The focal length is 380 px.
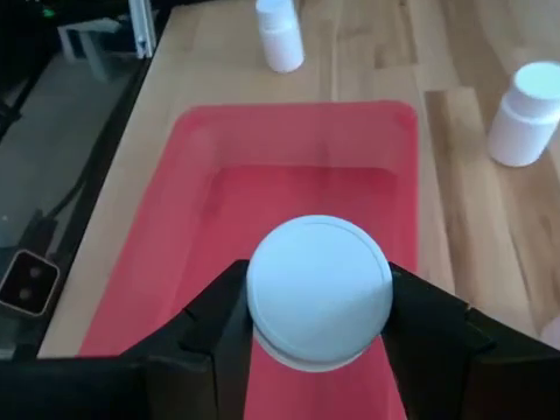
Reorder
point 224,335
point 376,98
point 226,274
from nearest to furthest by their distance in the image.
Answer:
point 224,335, point 226,274, point 376,98

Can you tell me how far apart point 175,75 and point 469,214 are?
0.368m

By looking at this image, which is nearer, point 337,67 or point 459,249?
point 459,249

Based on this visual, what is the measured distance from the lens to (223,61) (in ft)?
1.497

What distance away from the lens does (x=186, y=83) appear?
0.450 meters

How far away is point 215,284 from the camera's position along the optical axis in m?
0.089

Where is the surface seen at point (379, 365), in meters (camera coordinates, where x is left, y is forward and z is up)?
(-0.064, 0.238, -0.099)

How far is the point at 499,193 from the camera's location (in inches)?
11.26

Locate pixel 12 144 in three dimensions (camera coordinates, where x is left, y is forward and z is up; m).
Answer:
(1.223, 1.723, 0.301)

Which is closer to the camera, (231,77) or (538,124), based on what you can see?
(538,124)

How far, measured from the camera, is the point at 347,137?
0.958ft

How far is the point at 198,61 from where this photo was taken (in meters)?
0.468

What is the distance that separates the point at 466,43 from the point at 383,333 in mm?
388

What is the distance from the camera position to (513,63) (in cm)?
35.2

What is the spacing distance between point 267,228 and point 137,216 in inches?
4.03

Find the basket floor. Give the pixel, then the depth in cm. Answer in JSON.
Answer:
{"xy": [289, 191], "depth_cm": 32.8}

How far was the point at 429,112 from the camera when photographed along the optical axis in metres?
0.344

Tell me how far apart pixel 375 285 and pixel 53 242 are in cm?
36.1
